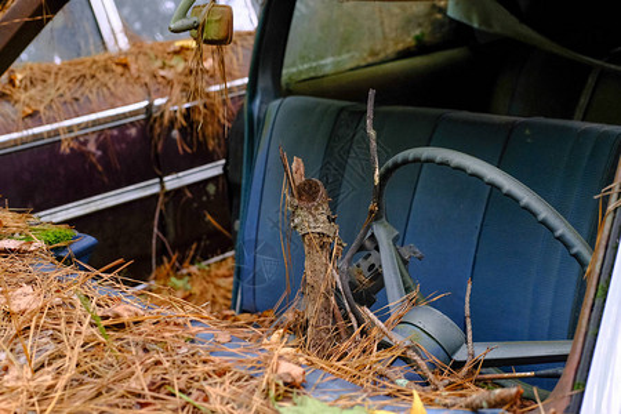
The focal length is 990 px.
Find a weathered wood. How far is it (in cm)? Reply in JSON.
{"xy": [316, 260], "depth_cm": 158.6}
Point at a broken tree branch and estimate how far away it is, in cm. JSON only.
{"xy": [374, 196], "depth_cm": 161.1}
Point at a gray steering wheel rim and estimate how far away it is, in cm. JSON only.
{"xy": [496, 182], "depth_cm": 150.3}
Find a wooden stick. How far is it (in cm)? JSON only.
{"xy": [373, 155], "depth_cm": 155.7}
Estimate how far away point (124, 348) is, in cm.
139.4
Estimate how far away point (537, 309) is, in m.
1.895
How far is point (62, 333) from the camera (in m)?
1.438
